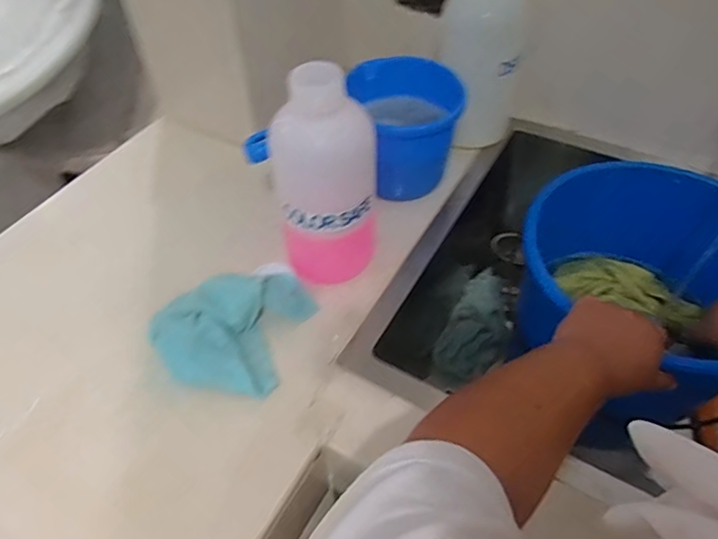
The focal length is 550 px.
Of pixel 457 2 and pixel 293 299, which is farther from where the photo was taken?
pixel 457 2

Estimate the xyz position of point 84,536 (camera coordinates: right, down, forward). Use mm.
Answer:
(-215, 208, 427)

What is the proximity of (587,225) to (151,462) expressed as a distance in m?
0.571

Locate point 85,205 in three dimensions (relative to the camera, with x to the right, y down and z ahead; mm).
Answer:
(-356, -84, 706)

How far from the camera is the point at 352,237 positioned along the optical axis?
0.605 m

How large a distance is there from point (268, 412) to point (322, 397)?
0.050 metres

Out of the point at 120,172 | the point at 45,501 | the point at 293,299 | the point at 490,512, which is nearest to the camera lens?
the point at 490,512

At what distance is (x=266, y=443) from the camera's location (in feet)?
1.568

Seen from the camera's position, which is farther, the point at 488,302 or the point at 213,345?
the point at 488,302

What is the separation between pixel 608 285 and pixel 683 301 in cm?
8.4

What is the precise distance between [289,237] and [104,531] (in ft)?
1.012

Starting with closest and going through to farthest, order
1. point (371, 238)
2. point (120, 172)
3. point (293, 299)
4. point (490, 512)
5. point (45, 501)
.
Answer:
1. point (490, 512)
2. point (45, 501)
3. point (293, 299)
4. point (371, 238)
5. point (120, 172)

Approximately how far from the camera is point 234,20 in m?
0.591

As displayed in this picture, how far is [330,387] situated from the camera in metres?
0.507

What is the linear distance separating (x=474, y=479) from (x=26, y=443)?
0.389 meters

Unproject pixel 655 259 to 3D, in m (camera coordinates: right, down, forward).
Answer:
(0.372, -0.012, 0.703)

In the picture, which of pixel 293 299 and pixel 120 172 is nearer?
pixel 293 299

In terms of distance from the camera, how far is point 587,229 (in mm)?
712

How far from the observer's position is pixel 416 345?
749 mm

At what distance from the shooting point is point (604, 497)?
17.55 inches

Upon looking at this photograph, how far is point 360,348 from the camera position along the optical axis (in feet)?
1.731

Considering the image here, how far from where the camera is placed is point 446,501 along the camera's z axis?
252mm

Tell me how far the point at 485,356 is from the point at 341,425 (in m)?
0.344
